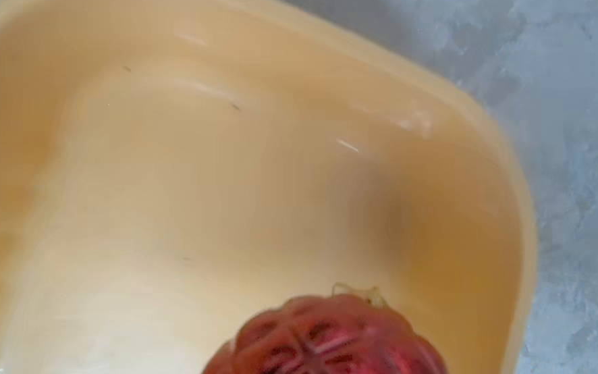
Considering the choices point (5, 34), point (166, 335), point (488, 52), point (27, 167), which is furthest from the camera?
point (488, 52)

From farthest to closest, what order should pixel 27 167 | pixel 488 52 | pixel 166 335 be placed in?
1. pixel 488 52
2. pixel 166 335
3. pixel 27 167

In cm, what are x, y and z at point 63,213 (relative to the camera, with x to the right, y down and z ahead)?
(-8.2, 0.8, 16.5)

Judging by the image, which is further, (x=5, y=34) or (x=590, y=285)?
(x=590, y=285)

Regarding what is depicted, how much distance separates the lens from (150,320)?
173mm

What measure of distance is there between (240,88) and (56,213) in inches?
3.00

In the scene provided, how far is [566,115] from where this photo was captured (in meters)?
0.210

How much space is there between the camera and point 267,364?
0.254 feet

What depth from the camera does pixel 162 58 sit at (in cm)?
15.9

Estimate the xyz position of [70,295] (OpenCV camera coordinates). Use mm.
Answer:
(-80, 35, 167)

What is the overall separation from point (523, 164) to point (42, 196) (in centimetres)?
19.7

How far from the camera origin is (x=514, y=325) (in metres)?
0.133

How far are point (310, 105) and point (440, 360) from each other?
108 mm

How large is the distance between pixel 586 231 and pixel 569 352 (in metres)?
0.054

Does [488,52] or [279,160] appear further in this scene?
[488,52]

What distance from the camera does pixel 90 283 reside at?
0.168m

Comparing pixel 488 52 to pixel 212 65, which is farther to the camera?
pixel 488 52

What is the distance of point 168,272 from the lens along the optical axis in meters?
0.173

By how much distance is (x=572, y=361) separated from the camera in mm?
215

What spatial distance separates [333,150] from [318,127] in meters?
0.011

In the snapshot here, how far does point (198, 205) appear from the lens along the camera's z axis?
0.174 metres

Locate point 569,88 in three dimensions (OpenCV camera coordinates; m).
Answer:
(0.131, -0.045, 0.210)

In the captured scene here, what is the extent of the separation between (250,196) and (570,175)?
0.153 m
